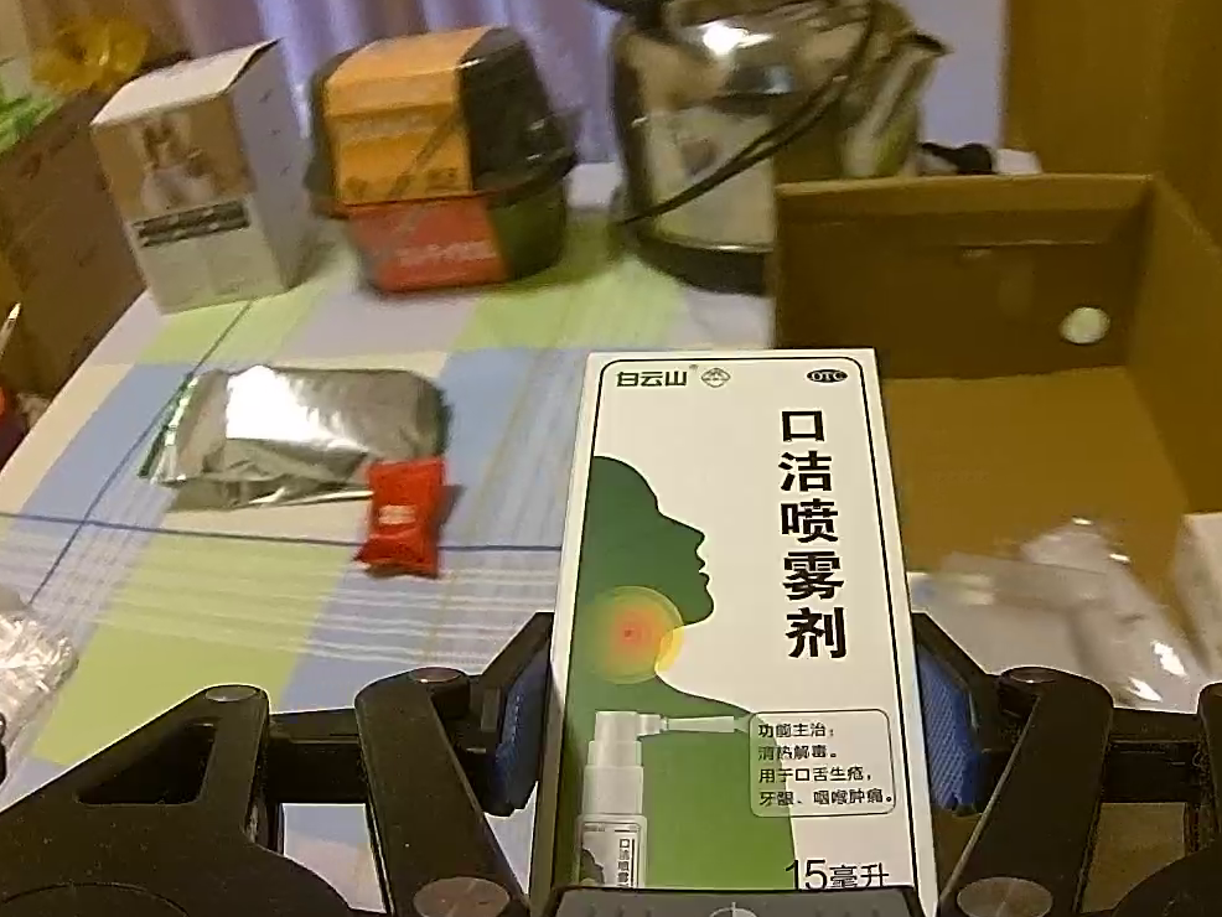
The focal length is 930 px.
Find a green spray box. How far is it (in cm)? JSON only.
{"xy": [736, 725], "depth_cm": 11.5}
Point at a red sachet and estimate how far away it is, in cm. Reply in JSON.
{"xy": [407, 491], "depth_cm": 47.2}
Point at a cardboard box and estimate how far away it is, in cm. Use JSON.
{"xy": [200, 144], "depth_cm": 59.2}
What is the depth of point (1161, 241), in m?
0.452
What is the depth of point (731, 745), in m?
0.113
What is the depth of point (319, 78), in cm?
57.0
